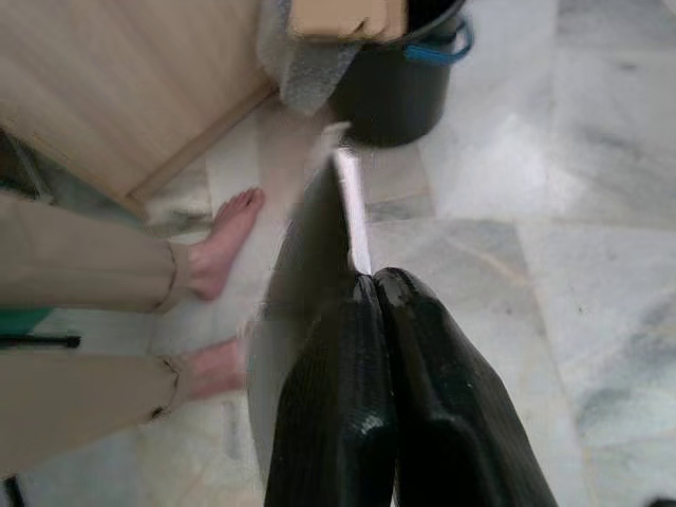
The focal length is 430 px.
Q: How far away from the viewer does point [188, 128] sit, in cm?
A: 84.6 cm.
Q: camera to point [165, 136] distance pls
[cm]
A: Somewhere near 82.2 cm.
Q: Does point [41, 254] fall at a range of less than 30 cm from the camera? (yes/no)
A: No.
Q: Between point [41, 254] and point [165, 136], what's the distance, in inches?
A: roughly 15.1 in
